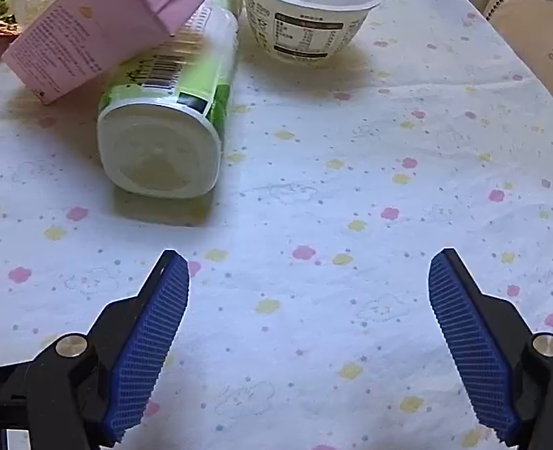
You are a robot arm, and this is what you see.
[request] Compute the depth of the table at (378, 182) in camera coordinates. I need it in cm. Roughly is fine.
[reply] 21 cm.
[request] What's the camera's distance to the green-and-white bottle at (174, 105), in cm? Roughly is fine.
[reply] 14 cm.
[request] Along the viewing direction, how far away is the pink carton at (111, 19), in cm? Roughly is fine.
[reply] 13 cm.
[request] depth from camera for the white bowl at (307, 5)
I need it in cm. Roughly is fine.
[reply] 21 cm.
